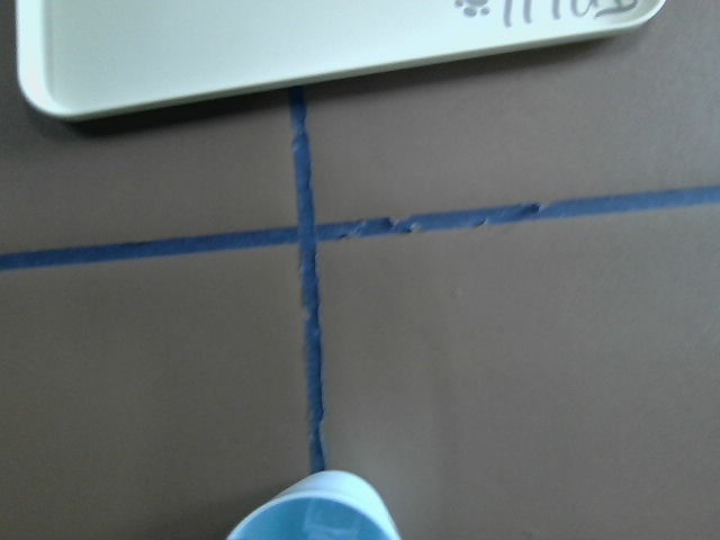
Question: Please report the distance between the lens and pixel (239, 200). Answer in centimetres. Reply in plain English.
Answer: The z-distance from the camera to pixel (239, 200) is 29.7 cm.

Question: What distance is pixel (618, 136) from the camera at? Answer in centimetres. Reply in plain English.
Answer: Along the camera's viewing axis, pixel (618, 136) is 29.1 cm out.

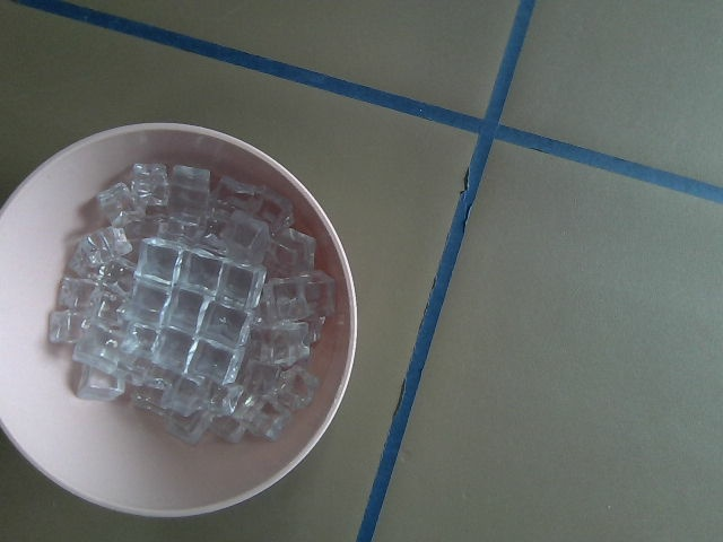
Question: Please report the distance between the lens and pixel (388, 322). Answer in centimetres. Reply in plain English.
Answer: The z-distance from the camera to pixel (388, 322) is 35.6 cm.

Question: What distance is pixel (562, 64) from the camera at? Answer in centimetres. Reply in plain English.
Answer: Along the camera's viewing axis, pixel (562, 64) is 34.7 cm out.

